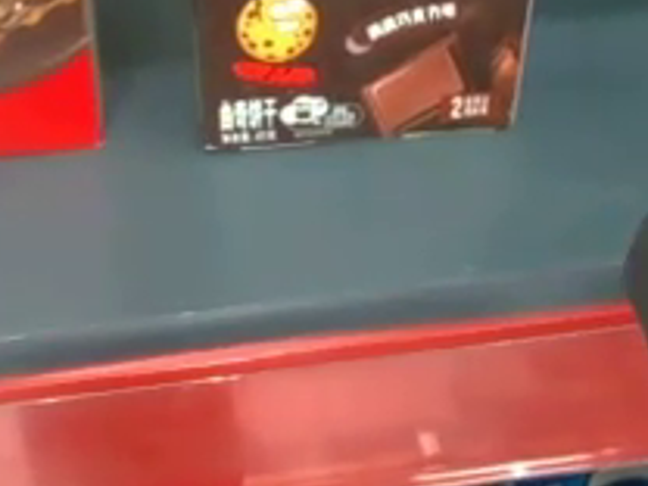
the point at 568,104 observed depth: 331 mm.
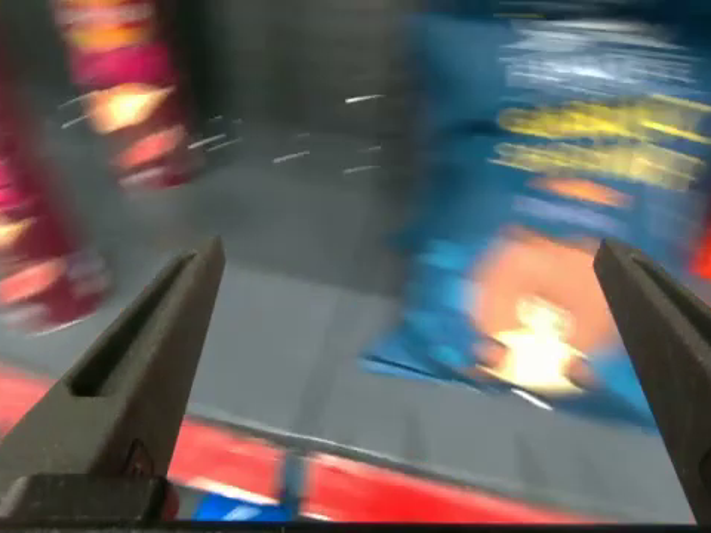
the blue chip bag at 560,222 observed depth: 288 mm.
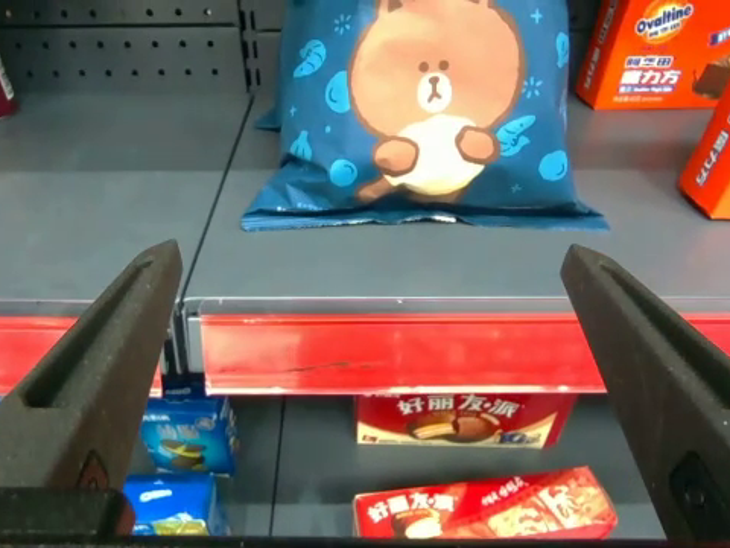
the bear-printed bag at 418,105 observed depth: 279 mm.
